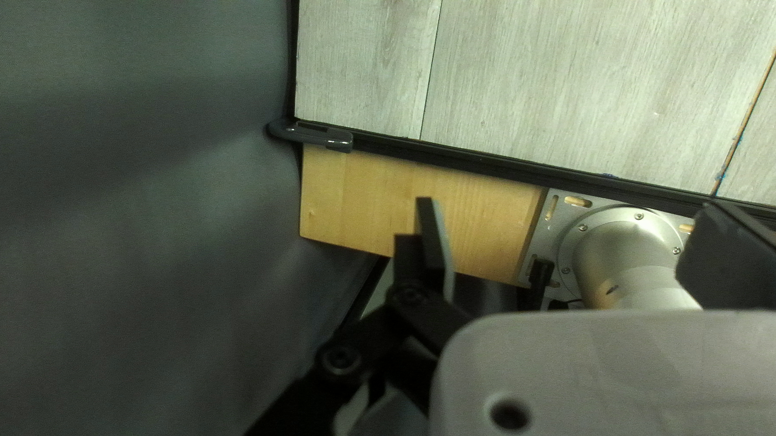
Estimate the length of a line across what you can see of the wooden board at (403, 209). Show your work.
Real size ≈ 28.8 cm
Endpoints: (302, 188), (529, 236)
Size in the image = √((529 − 302)² + (236 − 188)²) = 232 px
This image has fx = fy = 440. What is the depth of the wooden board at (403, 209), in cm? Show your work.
Depth = focal length × real size / size in the image = 440 × 28.8 / 232 = 54.6 cm
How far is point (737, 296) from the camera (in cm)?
12.5
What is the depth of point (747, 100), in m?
0.411
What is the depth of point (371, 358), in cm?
9.7
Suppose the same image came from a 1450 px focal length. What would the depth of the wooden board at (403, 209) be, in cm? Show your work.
Depth = focal length × real size / size in the image = 1450 × 28.8 / 232 = 180.0 cm
